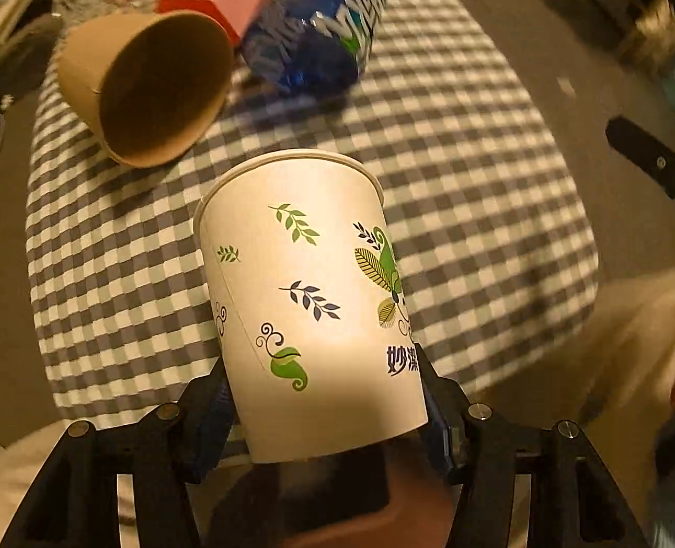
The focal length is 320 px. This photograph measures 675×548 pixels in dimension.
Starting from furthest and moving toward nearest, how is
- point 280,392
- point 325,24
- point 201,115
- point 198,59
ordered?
point 201,115 → point 198,59 → point 325,24 → point 280,392

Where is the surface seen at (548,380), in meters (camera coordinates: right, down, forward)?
(0.132, 0.067, 0.162)

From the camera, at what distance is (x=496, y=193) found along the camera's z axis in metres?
0.173

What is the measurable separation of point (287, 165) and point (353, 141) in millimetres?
100

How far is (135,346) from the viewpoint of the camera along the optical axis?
0.152m

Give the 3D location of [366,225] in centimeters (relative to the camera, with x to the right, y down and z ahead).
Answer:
(0.8, -1.4, 9.1)

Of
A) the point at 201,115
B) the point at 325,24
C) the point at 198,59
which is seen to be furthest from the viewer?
the point at 201,115

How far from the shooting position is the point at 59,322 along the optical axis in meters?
0.149

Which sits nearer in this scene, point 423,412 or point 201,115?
point 423,412

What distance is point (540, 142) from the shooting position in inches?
7.13

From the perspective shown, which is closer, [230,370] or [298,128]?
[230,370]

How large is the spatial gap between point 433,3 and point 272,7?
6.72 inches

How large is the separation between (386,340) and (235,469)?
13.1 centimetres

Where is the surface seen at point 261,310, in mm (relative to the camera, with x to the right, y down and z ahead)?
(-19, 9, 78)

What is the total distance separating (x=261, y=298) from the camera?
0.079 m

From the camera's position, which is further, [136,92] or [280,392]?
[136,92]

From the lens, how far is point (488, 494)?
4.8 centimetres

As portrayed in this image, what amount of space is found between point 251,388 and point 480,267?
14.0 cm

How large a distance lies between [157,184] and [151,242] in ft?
0.118

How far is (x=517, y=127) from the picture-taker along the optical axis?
0.181 metres

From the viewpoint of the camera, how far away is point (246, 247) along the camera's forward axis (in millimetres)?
82

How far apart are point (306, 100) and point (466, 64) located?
0.407 ft

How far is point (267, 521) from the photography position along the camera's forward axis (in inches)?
5.67
